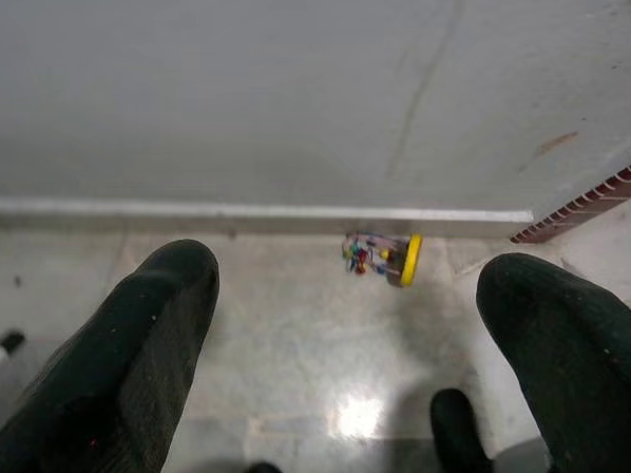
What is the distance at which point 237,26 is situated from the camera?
0.326 meters

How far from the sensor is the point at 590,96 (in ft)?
1.338

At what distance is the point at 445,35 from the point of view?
33.5 cm

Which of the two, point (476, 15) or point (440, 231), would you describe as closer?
point (476, 15)

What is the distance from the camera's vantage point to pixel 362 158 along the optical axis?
0.518 meters

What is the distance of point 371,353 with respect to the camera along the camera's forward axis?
694 millimetres

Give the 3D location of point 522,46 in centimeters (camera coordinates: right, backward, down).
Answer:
(17.1, -34.7, -15.6)

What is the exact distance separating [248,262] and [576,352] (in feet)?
2.209

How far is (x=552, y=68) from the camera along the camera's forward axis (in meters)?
0.372

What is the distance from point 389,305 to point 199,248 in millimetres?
649

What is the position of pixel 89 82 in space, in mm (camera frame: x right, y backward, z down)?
(-206, -389, -140)

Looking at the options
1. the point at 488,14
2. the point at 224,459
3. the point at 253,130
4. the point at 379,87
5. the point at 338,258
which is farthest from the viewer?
the point at 338,258

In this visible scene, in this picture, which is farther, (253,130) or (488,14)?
(253,130)

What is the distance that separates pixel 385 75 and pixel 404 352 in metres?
0.467

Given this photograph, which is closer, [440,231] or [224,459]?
[224,459]

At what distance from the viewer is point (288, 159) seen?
0.520m

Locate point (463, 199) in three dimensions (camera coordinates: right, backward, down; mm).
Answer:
(221, -634, -56)

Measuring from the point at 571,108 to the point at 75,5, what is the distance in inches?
17.71

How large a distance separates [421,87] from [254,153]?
0.208 metres

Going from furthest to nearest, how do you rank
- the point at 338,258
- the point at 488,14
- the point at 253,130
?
1. the point at 338,258
2. the point at 253,130
3. the point at 488,14

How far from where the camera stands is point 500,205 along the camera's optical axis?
2.155 feet

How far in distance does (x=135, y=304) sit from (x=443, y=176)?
21.30 inches

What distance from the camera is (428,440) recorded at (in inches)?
25.95
